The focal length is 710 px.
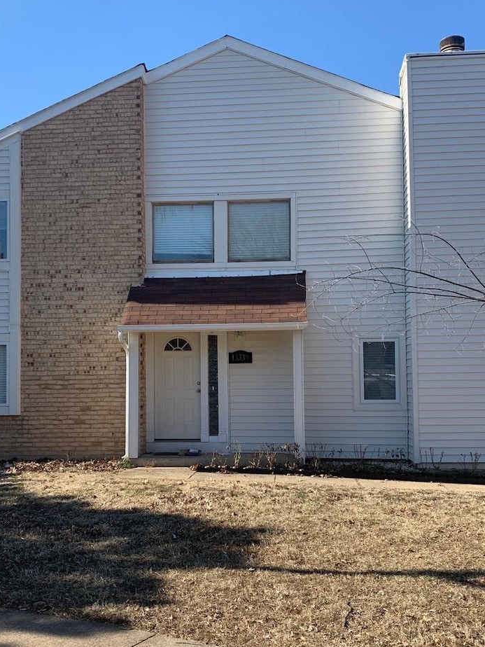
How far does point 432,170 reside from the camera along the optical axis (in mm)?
12787

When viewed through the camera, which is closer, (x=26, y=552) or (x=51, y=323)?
(x=26, y=552)

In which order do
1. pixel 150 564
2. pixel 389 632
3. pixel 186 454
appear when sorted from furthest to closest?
pixel 186 454 → pixel 150 564 → pixel 389 632

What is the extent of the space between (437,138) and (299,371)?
4.80 metres

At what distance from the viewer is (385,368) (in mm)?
13382

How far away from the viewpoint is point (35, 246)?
13699mm

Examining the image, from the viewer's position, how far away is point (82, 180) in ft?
45.3

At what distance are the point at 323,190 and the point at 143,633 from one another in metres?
10.4

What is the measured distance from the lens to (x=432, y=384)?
12.5 metres

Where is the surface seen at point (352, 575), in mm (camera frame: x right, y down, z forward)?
(920, 2111, 5821)

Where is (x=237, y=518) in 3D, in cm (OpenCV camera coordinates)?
(-6, 220, 788)

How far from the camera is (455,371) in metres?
12.4

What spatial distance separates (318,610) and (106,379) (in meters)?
8.89

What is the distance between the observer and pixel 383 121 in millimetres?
13709

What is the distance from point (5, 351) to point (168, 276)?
3.50 m

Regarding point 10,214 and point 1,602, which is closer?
point 1,602

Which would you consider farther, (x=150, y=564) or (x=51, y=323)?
(x=51, y=323)

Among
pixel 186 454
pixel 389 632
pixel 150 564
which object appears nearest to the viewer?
pixel 389 632

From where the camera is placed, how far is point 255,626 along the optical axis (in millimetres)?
4749

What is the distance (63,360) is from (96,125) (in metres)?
4.61

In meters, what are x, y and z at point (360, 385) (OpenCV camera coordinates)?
(2.21, 1.17, 13.30)

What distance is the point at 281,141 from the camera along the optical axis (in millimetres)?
13860

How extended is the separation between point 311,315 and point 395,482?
390 centimetres
